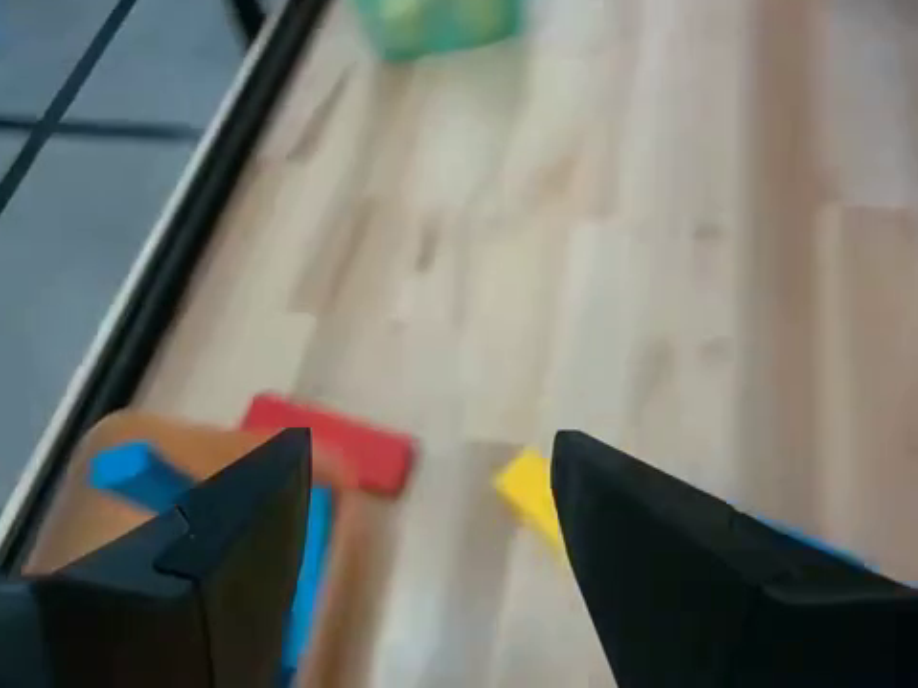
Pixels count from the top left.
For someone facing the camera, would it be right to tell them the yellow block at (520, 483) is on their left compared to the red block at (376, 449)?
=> yes
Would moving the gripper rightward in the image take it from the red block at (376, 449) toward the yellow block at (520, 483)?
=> yes
